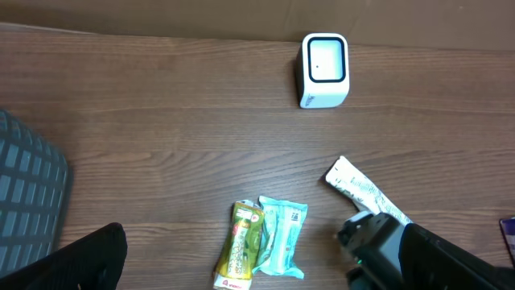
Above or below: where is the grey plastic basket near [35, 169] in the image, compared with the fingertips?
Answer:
above
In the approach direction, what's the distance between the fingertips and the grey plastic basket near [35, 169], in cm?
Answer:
21 cm
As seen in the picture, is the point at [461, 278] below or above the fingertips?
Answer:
below
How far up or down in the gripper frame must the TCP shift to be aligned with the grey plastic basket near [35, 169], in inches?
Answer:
down by 4 in
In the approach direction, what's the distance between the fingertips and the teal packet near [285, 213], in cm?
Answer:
28 cm
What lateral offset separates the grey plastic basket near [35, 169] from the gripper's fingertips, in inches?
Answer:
left by 11 in
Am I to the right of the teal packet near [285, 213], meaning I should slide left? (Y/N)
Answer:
N
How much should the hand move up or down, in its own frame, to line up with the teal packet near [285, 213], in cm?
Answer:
down by 23 cm
